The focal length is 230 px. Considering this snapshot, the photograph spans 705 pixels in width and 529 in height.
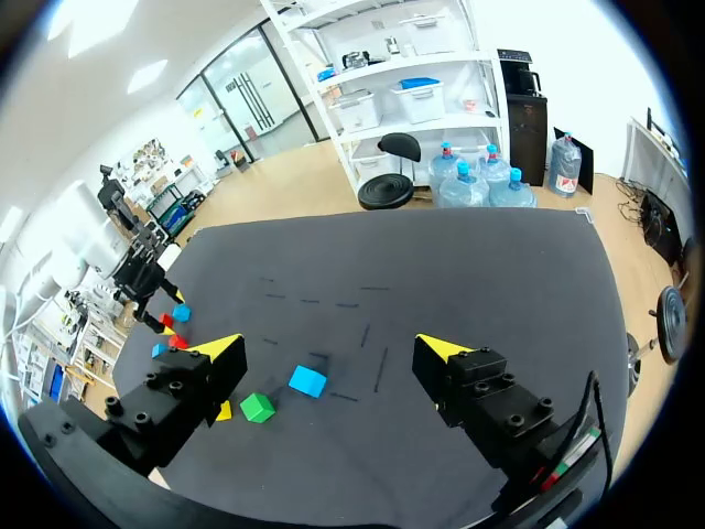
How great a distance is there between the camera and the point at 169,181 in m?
3.465

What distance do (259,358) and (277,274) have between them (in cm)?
17.3

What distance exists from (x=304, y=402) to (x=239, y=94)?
426.9 cm

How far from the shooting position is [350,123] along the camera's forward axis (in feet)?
4.359

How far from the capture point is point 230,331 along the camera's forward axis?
39.1cm

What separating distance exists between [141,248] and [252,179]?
2144mm

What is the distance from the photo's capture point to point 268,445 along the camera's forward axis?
0.728ft

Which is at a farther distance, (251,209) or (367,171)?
(251,209)

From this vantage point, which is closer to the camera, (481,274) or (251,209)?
(481,274)

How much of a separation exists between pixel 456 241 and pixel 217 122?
4.719 metres

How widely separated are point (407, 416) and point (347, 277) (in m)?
0.231

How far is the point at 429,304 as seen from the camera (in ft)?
0.946

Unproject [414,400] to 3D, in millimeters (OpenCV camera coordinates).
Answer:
(85, 159, 212)

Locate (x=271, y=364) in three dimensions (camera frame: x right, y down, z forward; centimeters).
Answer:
(-9.9, 16.1, 31.4)

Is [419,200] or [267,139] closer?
[419,200]

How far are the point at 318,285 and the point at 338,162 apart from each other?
2463mm

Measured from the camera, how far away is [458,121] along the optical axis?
3.397 feet

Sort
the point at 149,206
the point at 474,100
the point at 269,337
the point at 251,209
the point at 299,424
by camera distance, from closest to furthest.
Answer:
the point at 299,424 < the point at 269,337 < the point at 474,100 < the point at 251,209 < the point at 149,206

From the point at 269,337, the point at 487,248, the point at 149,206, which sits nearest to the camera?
the point at 487,248

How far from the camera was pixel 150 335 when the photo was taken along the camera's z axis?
0.501 meters

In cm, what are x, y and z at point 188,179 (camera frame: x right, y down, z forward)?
(-300.0, -157.1, 381.8)

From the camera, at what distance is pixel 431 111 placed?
1.070 meters

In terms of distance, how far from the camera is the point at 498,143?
1037 mm
